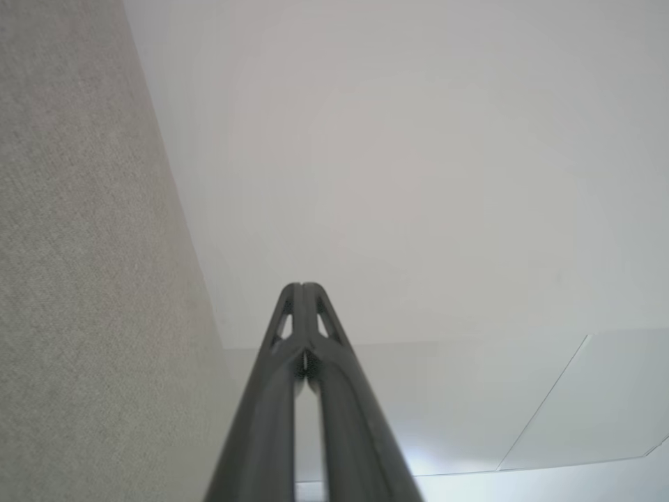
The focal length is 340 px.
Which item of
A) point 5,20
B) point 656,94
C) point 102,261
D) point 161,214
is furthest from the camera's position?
point 656,94

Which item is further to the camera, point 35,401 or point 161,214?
point 161,214

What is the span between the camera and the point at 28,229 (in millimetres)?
162

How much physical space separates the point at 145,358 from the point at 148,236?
4.30 inches

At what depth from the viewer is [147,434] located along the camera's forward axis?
0.286 m

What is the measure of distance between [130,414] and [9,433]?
0.384 feet

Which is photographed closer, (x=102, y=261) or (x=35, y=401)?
(x=35, y=401)

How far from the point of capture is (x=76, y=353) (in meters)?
0.198

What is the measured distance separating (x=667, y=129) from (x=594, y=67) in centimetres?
16.8

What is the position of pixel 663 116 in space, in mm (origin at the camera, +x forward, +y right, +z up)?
(499, 469, 191)

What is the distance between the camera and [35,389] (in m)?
0.166

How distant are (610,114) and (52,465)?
2.299ft

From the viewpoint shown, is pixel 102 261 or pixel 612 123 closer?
pixel 102 261

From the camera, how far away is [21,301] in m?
0.157

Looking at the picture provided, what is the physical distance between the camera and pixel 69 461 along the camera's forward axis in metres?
0.190

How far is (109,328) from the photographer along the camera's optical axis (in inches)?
9.17

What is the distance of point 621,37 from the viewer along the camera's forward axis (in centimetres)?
43.7

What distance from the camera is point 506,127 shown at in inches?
19.79

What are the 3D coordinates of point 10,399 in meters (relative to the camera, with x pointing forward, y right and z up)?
(0.151, -0.158, -0.073)

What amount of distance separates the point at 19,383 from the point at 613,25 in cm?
67.4

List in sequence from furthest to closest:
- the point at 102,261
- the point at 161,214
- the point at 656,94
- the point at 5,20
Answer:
1. the point at 656,94
2. the point at 161,214
3. the point at 102,261
4. the point at 5,20

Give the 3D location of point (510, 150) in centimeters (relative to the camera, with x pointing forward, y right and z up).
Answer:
(52.5, 26.0, 14.9)

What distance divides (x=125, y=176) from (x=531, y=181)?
0.560 metres
